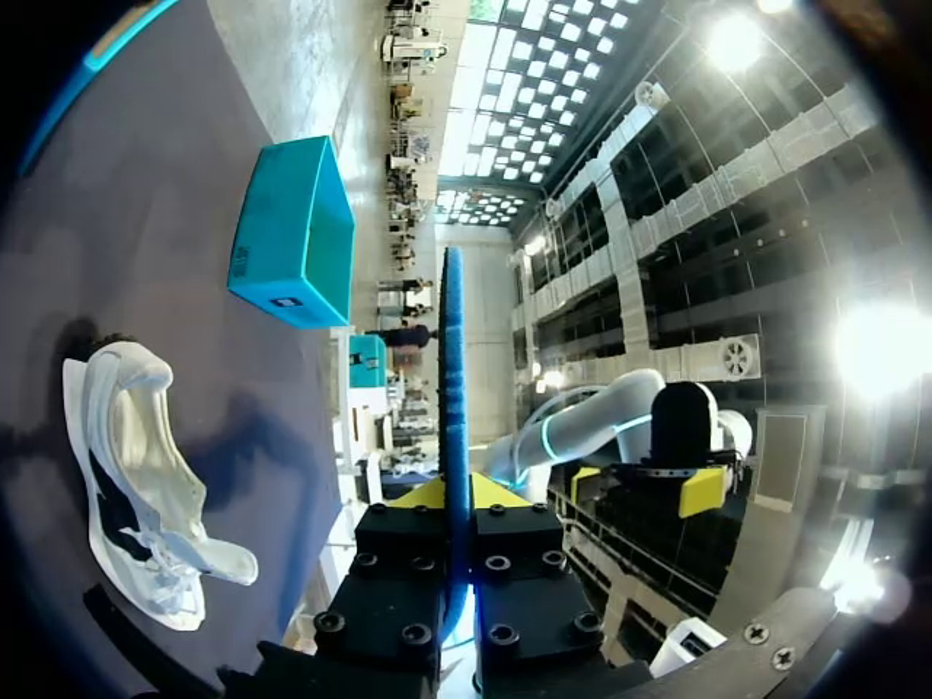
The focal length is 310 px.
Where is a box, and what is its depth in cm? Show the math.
Location: (367, 374)
Opposite edges: (368, 335), (368, 386)
Apparent span = 386 - 335 = 51 px
Real span ≈ 27.4 cm
Distance = focal length · real span / apparent span = 310 · 27.4 / 51 = 166.5 cm
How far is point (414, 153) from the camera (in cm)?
639.1
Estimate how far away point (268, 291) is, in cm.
42.0
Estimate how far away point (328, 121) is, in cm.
252.2
